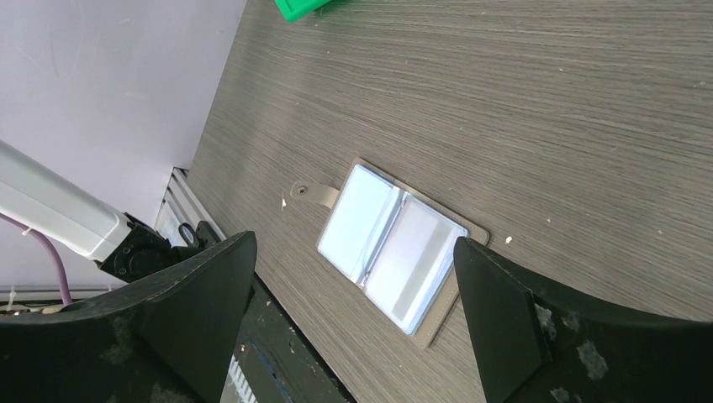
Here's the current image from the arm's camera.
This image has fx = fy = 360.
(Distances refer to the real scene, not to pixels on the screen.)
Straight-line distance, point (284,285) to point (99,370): 37 centimeters.
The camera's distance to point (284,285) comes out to 42 centimeters.
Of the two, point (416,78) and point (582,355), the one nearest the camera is point (582,355).
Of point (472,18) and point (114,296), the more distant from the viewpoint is point (472,18).
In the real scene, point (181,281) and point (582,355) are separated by 9 centimeters, point to point.
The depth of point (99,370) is 6 centimeters.
